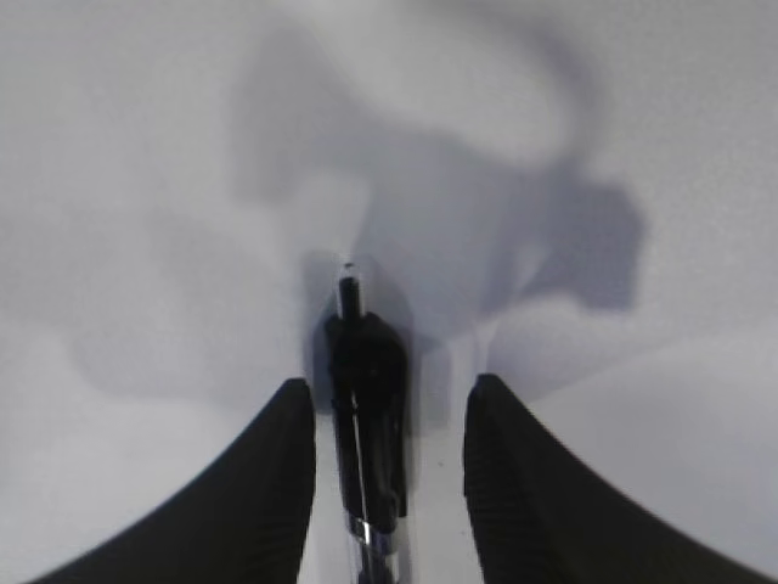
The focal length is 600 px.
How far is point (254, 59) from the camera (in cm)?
10.5
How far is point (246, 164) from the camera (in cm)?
11.1
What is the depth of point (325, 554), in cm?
14.5
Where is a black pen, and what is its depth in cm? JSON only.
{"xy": [368, 359], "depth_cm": 11.5}
